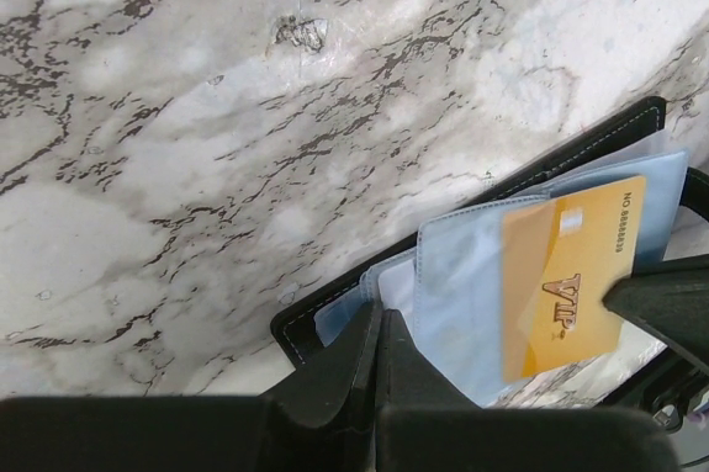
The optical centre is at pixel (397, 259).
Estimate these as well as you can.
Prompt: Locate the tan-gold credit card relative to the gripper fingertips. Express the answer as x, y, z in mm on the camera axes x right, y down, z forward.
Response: (67, -24, 22)

